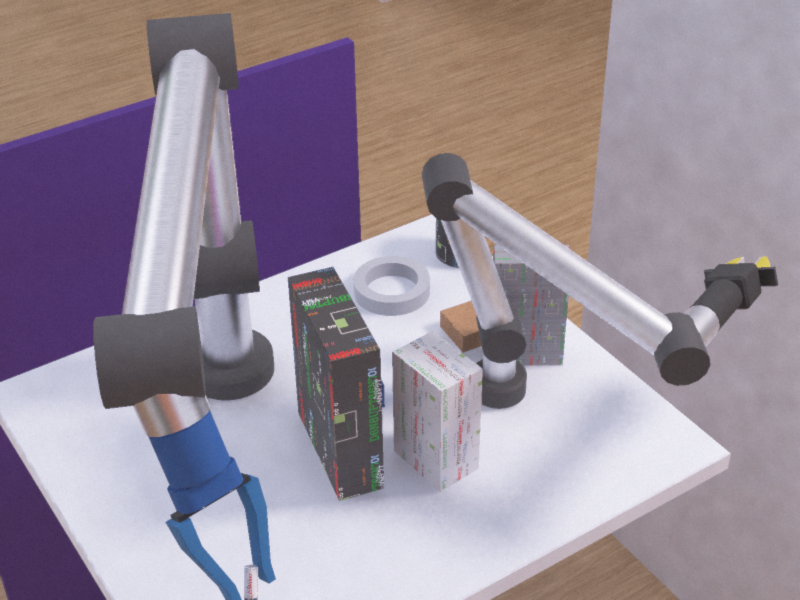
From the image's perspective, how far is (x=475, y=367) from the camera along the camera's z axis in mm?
1520

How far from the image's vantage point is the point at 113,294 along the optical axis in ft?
6.930

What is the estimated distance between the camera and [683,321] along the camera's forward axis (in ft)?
4.733

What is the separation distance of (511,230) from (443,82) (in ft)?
8.674

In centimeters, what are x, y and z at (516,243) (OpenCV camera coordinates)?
(13.0, -6.3, 148.0)

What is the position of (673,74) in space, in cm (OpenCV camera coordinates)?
(41.0, -33.8, 198.4)

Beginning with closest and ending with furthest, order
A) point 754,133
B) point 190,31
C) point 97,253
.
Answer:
point 190,31 < point 754,133 < point 97,253

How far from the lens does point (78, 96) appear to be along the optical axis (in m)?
4.015

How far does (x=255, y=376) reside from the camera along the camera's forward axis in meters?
1.711

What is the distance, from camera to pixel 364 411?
1.506m

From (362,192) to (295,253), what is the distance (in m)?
1.319

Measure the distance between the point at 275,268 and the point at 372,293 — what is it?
0.460 metres

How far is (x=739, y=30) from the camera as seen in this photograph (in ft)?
6.020

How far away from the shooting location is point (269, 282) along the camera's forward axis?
1.919m

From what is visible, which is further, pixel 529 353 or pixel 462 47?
pixel 462 47

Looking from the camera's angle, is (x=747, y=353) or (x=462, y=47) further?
(x=462, y=47)

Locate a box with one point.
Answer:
(436, 409)

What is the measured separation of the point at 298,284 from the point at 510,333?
27.4cm
